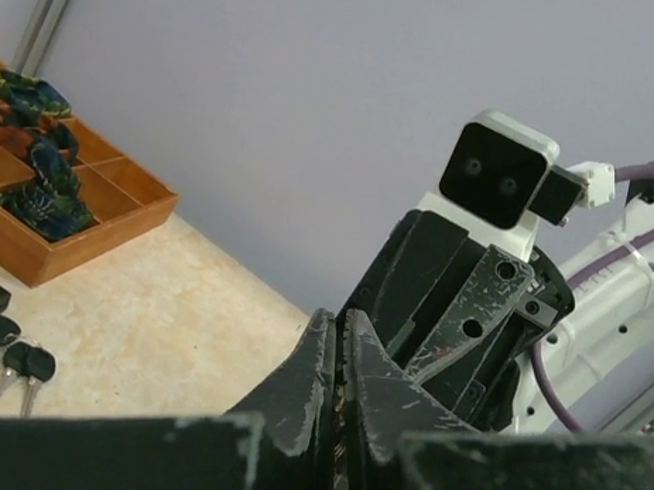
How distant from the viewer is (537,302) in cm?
23.3

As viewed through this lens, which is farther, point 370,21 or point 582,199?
point 370,21

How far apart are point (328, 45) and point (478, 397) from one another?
627 mm

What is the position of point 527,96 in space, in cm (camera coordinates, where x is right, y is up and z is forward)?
(25.9, 19.2, 70.8)

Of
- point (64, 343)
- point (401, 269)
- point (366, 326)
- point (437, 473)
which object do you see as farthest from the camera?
point (64, 343)

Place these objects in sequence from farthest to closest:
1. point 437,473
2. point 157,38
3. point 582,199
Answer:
1. point 157,38
2. point 582,199
3. point 437,473

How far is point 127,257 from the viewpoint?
0.65 meters

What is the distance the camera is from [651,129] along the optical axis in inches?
26.93

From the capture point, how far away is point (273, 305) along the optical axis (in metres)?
0.76

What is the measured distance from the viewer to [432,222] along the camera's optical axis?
0.766 feet

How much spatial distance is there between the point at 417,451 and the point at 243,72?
0.80 meters

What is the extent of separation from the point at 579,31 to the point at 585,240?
0.27 m

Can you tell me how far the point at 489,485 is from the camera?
0.03 m

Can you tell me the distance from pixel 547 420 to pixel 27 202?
0.51 metres

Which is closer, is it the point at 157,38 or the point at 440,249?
the point at 440,249

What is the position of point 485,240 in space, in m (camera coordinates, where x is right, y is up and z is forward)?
(0.071, 0.002, 0.247)

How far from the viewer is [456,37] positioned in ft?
2.33

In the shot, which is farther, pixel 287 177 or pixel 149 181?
pixel 287 177

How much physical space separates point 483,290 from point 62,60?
83.5 cm

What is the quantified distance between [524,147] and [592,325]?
19.3 cm

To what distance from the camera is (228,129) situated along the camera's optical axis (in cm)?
81.0

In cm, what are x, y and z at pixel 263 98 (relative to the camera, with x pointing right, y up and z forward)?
(-9.0, 20.8, 78.8)

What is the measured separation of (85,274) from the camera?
1.902ft
